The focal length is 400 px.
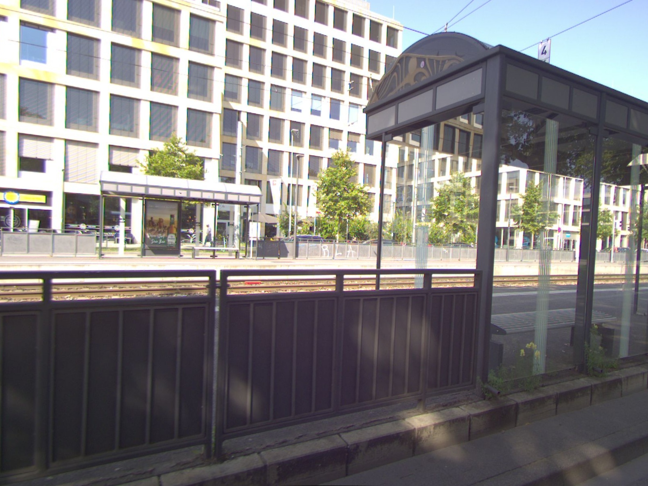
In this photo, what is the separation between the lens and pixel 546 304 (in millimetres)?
7203

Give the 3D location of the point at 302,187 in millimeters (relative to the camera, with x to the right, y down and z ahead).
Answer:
(-2695, -6687, 50064)

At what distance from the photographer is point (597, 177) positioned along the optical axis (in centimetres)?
683

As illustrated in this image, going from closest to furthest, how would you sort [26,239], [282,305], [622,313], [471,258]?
[471,258] → [282,305] → [622,313] → [26,239]

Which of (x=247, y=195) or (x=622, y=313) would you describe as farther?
(x=247, y=195)

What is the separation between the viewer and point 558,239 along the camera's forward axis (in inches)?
1620

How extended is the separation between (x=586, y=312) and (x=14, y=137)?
113 ft

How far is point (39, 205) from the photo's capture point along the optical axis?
95.2 feet

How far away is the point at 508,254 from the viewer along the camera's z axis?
1013 inches

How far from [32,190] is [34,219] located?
200 centimetres

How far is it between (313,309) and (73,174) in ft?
101

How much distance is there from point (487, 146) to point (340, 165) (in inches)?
1193

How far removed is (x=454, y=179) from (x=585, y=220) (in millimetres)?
24808

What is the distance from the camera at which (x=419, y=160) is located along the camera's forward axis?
3.74m

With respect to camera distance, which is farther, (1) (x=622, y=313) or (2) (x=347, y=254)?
(2) (x=347, y=254)

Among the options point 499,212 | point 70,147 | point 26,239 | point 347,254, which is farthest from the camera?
point 499,212

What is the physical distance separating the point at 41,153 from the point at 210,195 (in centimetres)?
2169

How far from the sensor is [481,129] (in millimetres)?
2989

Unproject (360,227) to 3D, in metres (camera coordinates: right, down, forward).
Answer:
(4.45, -1.76, 48.14)

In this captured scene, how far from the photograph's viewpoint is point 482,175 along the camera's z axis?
3.03m

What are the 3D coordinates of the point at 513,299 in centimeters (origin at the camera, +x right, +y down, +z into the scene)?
(369, 105, 766)

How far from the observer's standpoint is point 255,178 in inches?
1873

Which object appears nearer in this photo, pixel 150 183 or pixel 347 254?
pixel 150 183
